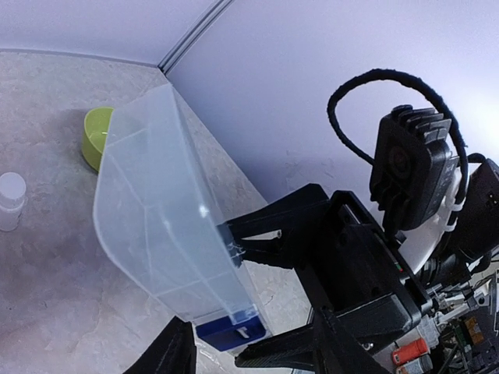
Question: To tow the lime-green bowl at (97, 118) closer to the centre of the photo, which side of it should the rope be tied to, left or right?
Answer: right

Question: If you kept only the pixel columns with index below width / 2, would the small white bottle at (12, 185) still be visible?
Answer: yes

